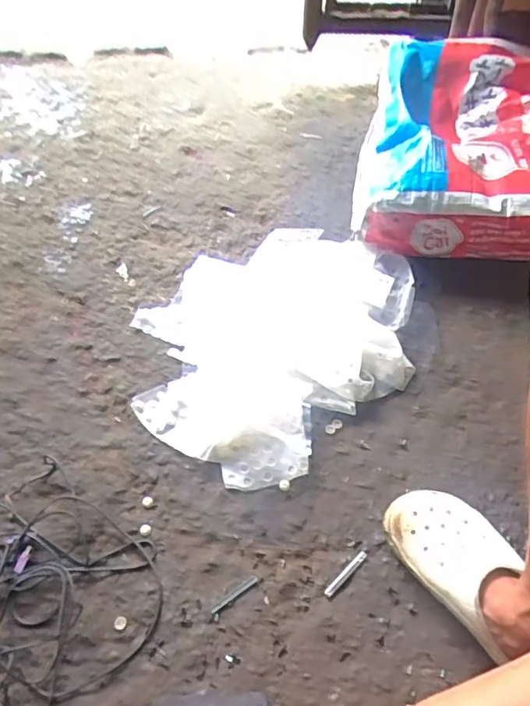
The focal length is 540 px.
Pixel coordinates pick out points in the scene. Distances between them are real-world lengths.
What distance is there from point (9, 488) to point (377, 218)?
26.60 inches

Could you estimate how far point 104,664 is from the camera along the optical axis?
62.3 centimetres

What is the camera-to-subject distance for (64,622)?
63.9 centimetres

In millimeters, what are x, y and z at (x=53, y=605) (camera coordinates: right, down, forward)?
(-255, 304, 654)

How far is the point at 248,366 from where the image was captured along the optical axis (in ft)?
2.66

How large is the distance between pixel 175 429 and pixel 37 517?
212 millimetres

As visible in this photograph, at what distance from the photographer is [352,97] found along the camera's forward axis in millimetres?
1196

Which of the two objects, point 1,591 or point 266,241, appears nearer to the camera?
point 1,591

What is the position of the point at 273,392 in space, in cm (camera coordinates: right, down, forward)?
(1.2, 5.6, 77.3)

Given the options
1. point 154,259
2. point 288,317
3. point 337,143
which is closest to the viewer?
point 288,317

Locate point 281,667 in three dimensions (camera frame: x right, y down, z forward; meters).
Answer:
(0.019, 0.352, 0.607)

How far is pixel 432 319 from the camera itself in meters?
0.85

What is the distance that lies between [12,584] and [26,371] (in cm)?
32.0

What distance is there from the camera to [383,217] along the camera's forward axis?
2.822ft

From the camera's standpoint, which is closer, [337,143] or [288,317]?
[288,317]

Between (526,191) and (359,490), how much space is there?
0.52m

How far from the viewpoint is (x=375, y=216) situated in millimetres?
866

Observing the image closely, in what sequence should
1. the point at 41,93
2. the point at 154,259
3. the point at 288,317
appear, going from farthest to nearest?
1. the point at 41,93
2. the point at 154,259
3. the point at 288,317

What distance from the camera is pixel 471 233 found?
2.811 feet

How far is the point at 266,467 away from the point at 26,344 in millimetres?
442

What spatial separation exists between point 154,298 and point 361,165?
452 millimetres

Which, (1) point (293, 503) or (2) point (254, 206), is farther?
(2) point (254, 206)

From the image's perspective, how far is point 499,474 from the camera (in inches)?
28.00
